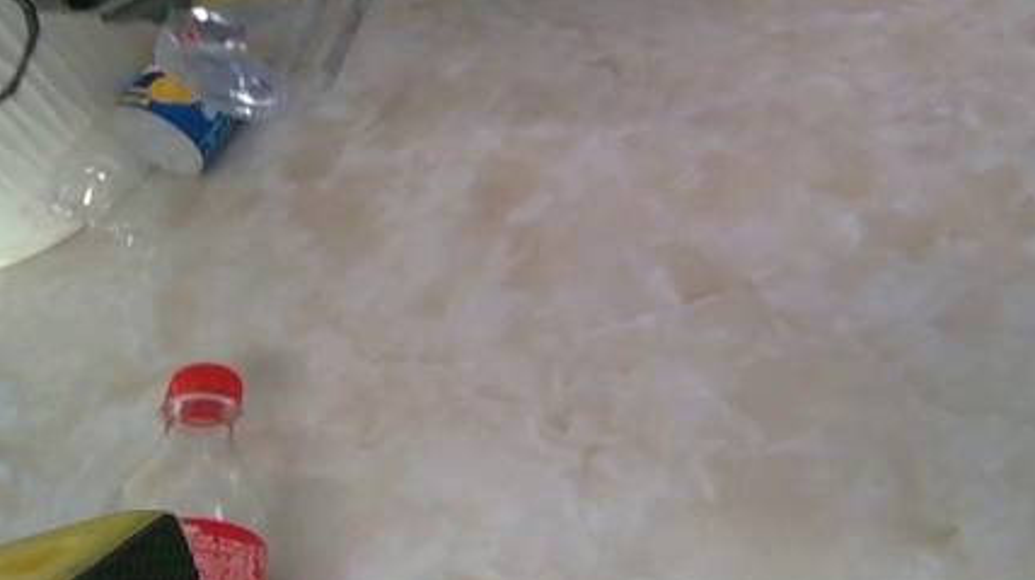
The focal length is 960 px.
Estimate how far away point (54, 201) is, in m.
0.535
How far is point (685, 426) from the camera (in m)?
0.374
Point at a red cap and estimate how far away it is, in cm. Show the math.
Location: (201, 380)
Edge pixels: (204, 363), (204, 424)
Span in the image = 424 - 363 = 61 px
True span ≈ 2.5 cm
Distance from the camera = focal length × true span / span in the image = 960 × 2.5 / 61 = 39.3 cm
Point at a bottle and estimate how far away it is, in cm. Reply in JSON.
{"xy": [197, 479], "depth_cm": 38.5}
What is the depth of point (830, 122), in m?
0.462
